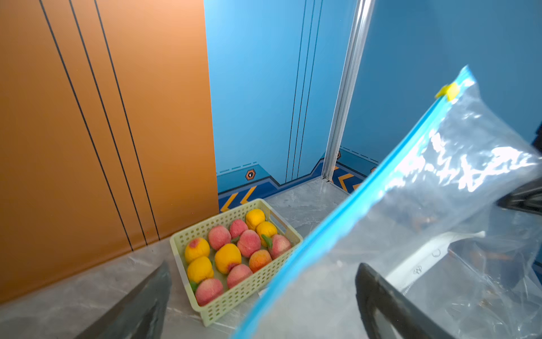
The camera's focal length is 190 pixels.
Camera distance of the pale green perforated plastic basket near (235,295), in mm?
about 412 millimetres

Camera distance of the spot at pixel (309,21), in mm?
about 610 millimetres

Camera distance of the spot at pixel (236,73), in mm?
about 543 millimetres

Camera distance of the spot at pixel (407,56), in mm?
about 628 millimetres

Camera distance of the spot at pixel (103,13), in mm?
about 352 millimetres

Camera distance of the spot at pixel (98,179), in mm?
about 450 millimetres

